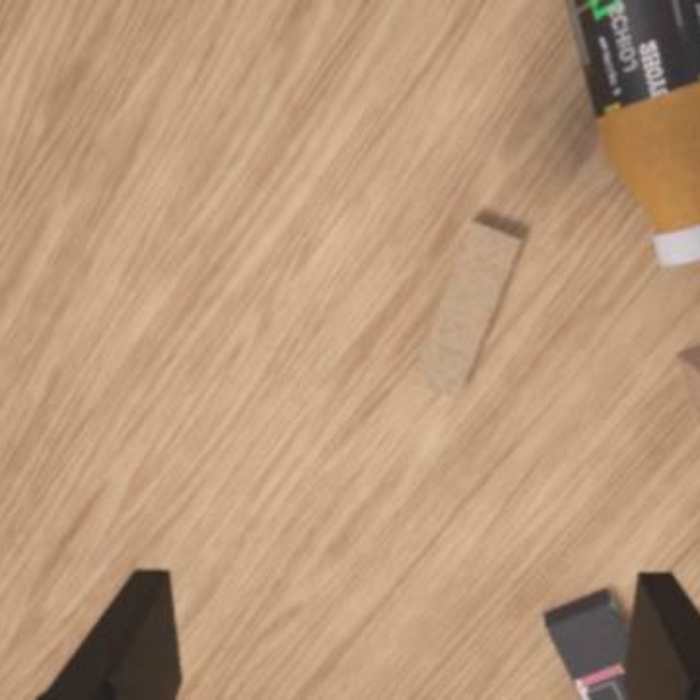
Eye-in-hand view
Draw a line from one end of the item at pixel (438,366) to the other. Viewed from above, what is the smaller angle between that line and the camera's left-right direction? 71 degrees
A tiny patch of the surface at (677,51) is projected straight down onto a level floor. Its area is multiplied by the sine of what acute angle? 80 degrees
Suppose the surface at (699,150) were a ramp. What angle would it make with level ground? 24 degrees
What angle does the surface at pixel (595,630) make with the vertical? 90 degrees
